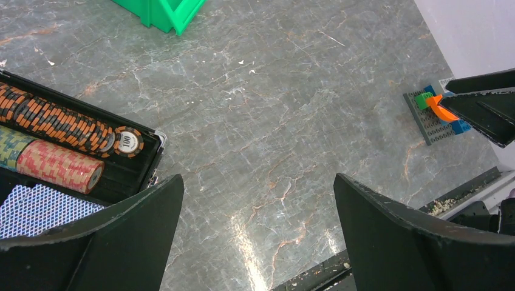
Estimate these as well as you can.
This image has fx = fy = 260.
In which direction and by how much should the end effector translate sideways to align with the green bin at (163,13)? About 13.7 cm to the left.
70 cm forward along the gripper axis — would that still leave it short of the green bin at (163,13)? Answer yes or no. No
